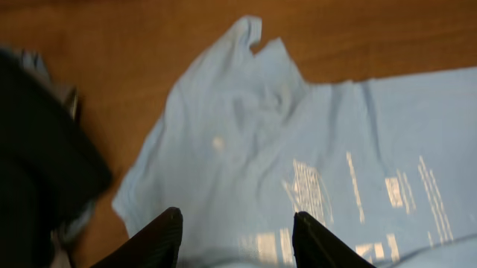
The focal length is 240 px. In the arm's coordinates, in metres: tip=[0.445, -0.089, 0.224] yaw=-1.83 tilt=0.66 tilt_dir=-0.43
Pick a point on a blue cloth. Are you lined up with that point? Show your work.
Blue cloth: pixel (270, 145)
Going straight down, the gripper lands at: (214, 192)
Gap right in the picture ≈ 0.077 m
Gap up in the picture ≈ 0.066 m
Picture right, in the arm's axes = (cos(yaw), sin(yaw)) = (cos(-1.83), sin(-1.83)) = (-0.256, -0.967)
Picture up, in the arm's axes = (-sin(yaw), cos(yaw)) = (0.967, -0.256)
Move = gap right * picture right + gap up * picture up = 0.077 * (-0.256, -0.967) + 0.066 * (0.967, -0.256) = (0.044, -0.091) m
New position = tip + move = (0.445, -0.089) + (0.044, -0.091) = (0.489, -0.180) m
Length of the move = sqrt(0.044^2 + (-0.091)^2) = 0.101 m
Lined up (within 0.02 m)? 0.101 >= 0.02, so no
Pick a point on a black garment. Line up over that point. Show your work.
Black garment: pixel (55, 174)
Going straight down, the gripper lands at: (214, 192)
Gap right in the picture ≈ -0.145 m
Gap up in the picture ≈ 0.019 m
Picture right, in the arm's axes = (cos(yaw), sin(yaw)) = (cos(-1.83), sin(-1.83)) = (-0.256, -0.967)
Picture up, in the arm's axes = (-sin(yaw), cos(yaw)) = (0.967, -0.256)
Move = gap right * picture right + gap up * picture up = -0.145 * (-0.256, -0.967) + 0.019 * (0.967, -0.256) = (0.055, 0.135) m
New position = tip + move = (0.445, -0.089) + (0.055, 0.135) = (0.500, 0.046) m
Length of the move = sqrt(0.055^2 + 0.135^2) = 0.146 m
Lined up before moving (within 0.02 m)? 0.146 >= 0.02, so no
